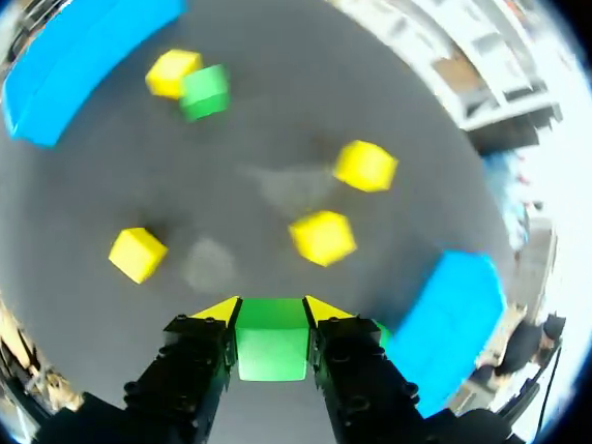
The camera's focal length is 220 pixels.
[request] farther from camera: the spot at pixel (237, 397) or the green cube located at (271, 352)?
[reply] The spot at pixel (237, 397)
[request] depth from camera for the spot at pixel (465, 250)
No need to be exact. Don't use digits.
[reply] Twenty-four centimetres
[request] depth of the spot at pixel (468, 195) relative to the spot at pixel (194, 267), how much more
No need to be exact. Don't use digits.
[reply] Seven centimetres
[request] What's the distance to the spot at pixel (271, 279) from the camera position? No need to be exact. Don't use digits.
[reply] Eighteen centimetres
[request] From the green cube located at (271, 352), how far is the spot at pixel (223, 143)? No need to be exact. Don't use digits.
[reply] Fifteen centimetres
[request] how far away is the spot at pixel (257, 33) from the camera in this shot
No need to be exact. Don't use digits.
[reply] Sixteen centimetres
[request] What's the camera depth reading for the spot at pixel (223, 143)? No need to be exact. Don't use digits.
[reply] Sixteen centimetres
